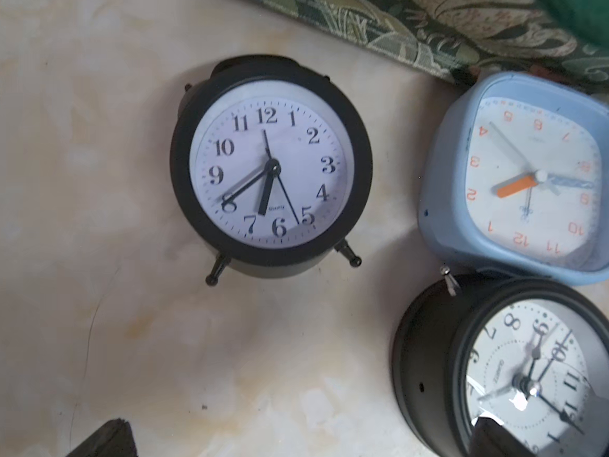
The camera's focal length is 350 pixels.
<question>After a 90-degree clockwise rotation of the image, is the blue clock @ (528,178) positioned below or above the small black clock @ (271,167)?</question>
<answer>Below</answer>
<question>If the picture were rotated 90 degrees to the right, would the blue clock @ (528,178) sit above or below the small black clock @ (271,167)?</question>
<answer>Below</answer>
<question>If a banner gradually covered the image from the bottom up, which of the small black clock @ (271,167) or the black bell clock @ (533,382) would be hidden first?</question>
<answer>The black bell clock</answer>
